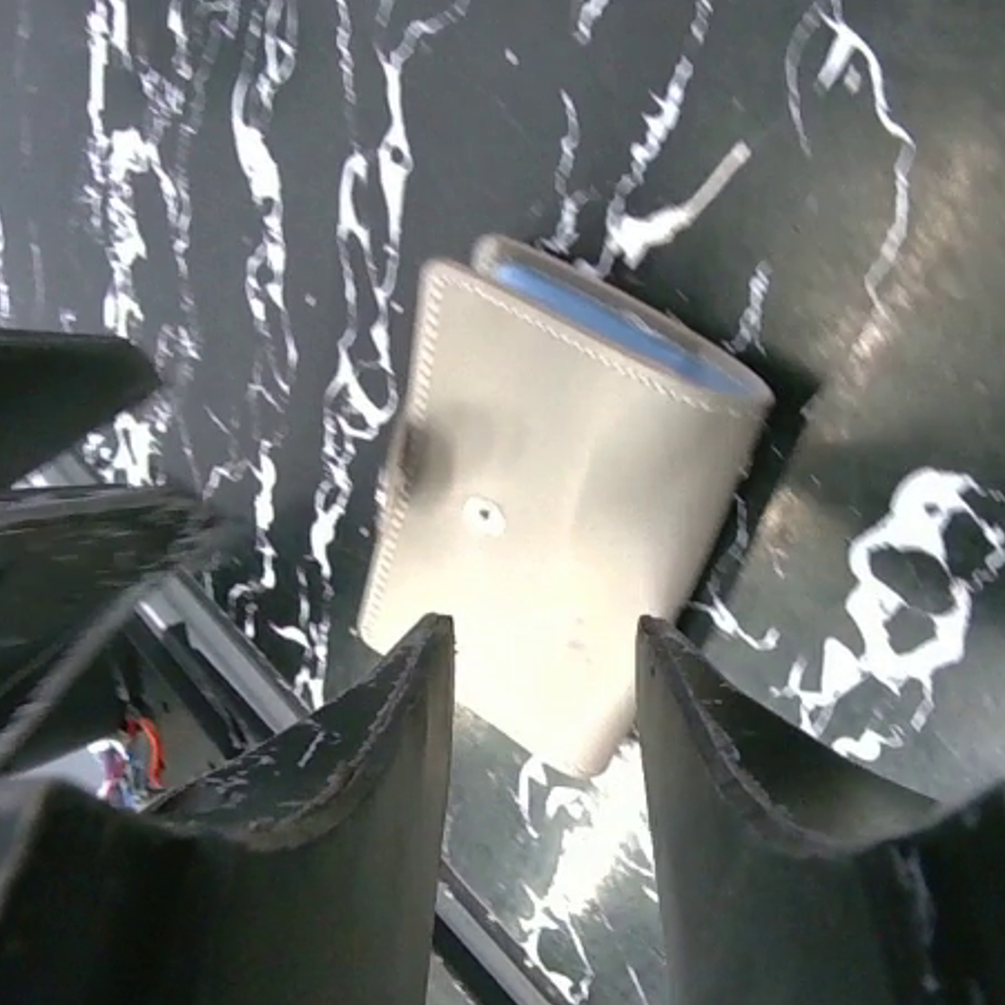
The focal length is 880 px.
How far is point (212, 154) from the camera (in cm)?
27.2
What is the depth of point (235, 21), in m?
0.25
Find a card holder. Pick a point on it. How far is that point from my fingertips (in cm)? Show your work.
Where the fingertips would meet: at (548, 642), depth: about 14.9 cm
Card holder: at (573, 440), depth: about 17.4 cm
Forward = object depth - fingertip depth = 17.4 - 14.9 = 2.5 cm
Right of the fingertips: about 0.5 cm
Down from the fingertips: about -3.7 cm
Straight-line distance = sqrt(forward^2 + right^2 + down^2) = sqrt(2.5^2 + 0.5^2 + (-3.7)^2) = 4.5 cm
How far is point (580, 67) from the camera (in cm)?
17.8
